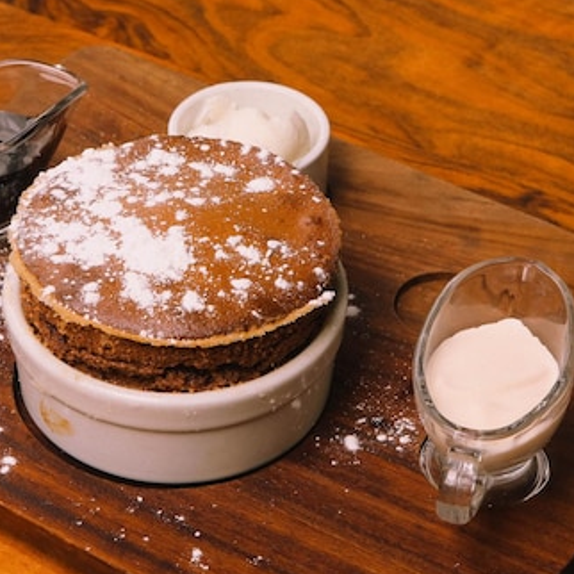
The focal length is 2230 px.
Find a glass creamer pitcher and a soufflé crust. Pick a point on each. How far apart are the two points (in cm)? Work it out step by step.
Glass creamer pitcher: at (494, 382), depth ≈ 65.4 cm
Soufflé crust: at (173, 261), depth ≈ 66.6 cm
Offset across the image ≈ 10.1 cm
Depth offset = 66.6 - 65.4 = 1.2 cm
Distance = √(offset across the image² + depth offset²) = √(10.1² + 1.2²) = 10.2 cm
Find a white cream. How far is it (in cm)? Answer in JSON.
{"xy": [491, 375], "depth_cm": 65.7}
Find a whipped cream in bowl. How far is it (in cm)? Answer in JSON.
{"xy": [259, 122], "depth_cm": 77.2}
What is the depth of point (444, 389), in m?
0.654
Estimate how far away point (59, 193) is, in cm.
70.0
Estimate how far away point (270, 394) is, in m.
0.662
